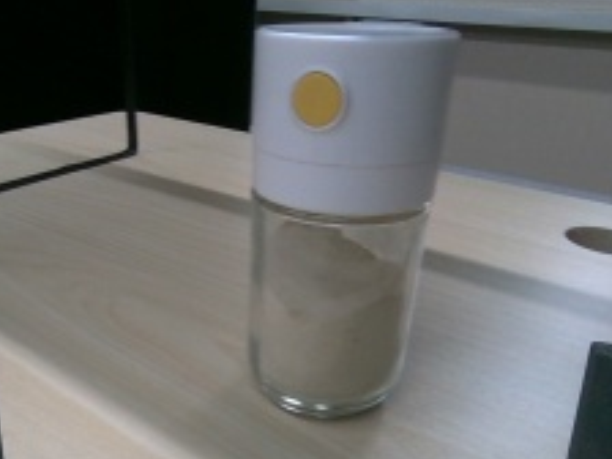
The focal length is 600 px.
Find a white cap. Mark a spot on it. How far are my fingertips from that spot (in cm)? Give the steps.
Where the fingertips would meet: pixel (275, 352), depth ~ 11.2 cm
White cap: pixel (351, 77), depth ~ 18.0 cm
Forward = object depth - fingertip depth = 18.0 - 11.2 = 6.8 cm
Right of the fingertips ~ 2.8 cm
Down from the fingertips ~ -7.9 cm
Total distance = sqrt(forward**2 + right**2 + down**2) = sqrt(6.8**2 + 2.8**2 + (-7.9)**2) = 10.8 cm
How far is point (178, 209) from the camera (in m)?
0.470
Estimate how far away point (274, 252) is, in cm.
22.3
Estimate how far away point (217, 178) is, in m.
0.536
